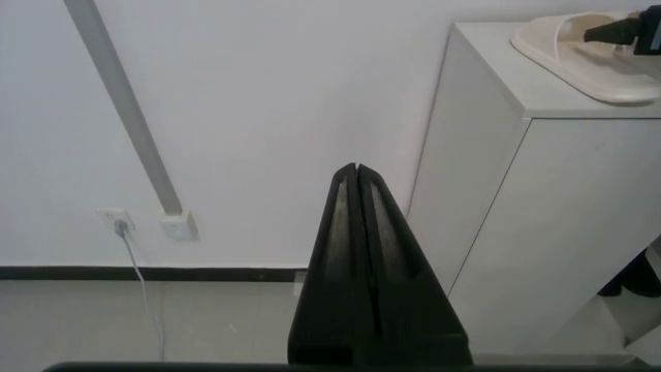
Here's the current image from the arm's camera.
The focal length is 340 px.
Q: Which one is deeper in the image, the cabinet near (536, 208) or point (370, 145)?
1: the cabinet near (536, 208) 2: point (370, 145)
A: 2: point (370, 145)
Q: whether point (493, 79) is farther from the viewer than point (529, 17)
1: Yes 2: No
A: 2: No
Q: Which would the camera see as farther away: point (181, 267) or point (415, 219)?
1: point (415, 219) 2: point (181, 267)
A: 2: point (181, 267)
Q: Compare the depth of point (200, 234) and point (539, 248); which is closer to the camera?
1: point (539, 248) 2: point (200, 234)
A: 1: point (539, 248)
